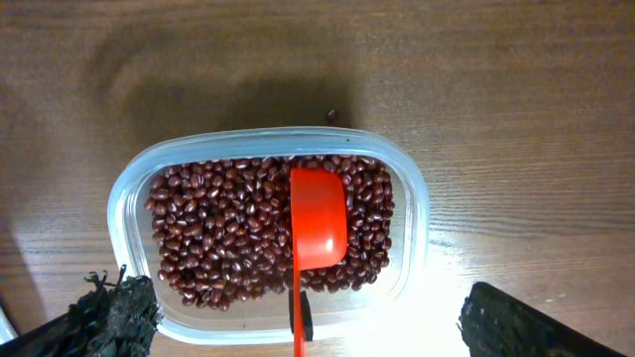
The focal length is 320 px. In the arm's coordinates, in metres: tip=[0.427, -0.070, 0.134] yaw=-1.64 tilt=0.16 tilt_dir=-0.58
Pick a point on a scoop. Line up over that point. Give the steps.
Scoop: at (318, 208)
Where the gripper would land: (304, 200)
Gap right in the image ~ 0.008 m
Gap up in the image ~ -0.004 m
Image right, in the arm's axes = (cos(yaw), sin(yaw)) = (cos(-1.64), sin(-1.64)) = (-0.069, -0.998)
Image up, in the arm's axes = (-sin(yaw), cos(yaw)) = (0.998, -0.069)
Move = gap right * image right + gap up * image up = 0.008 * (-0.069, -0.998) + (-0.004) * (0.998, -0.069) = (-0.005, -0.008) m
Goal = tip + move = (0.427, -0.070) + (-0.005, -0.008) = (0.422, -0.078) m
Length of the move = sqrt((-0.005)**2 + (-0.008)**2) = 0.009 m
Lined up already (within 0.02 m)? 0.009 < 0.02, so yes
